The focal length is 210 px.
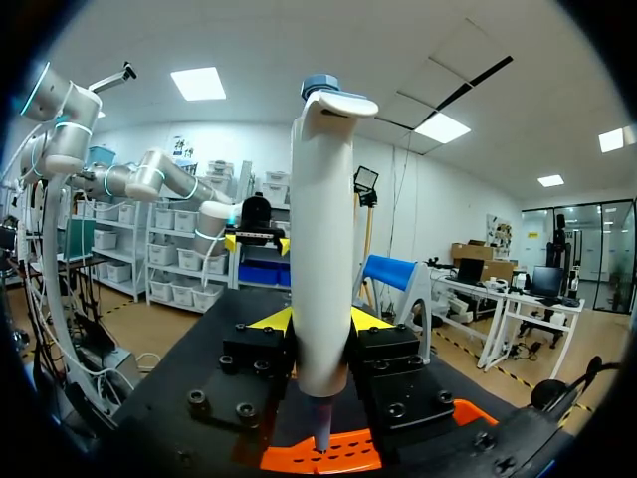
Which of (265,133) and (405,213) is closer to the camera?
(265,133)

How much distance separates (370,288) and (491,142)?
2843mm

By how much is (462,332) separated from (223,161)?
364.2 centimetres

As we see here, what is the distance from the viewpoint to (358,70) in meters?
1.505

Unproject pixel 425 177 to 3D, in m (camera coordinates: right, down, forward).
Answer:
(1.705, -0.922, 3.117)

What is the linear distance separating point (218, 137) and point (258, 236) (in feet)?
9.247

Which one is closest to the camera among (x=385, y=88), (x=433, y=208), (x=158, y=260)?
(x=385, y=88)

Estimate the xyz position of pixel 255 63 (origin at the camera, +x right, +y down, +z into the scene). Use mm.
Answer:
(-647, -1625, 1440)

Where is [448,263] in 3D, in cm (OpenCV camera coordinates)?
(219.5, 52.8, 318.3)

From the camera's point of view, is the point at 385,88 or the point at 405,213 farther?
the point at 405,213

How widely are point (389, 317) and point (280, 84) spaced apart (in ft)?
10.741

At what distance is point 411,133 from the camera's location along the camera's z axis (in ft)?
8.338

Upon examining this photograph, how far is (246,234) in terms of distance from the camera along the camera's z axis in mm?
445

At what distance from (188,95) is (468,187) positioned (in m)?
4.829

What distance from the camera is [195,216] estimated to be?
1976mm

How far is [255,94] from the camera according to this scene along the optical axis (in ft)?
6.452

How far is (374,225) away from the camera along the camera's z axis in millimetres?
2892

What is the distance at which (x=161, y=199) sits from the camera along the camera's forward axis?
7.180 ft

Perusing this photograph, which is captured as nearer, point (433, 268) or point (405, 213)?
point (433, 268)

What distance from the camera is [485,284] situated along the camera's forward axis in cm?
151.6

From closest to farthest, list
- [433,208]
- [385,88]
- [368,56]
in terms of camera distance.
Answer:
[368,56] → [385,88] → [433,208]

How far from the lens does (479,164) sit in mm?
2879

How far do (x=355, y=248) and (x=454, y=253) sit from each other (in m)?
1.767
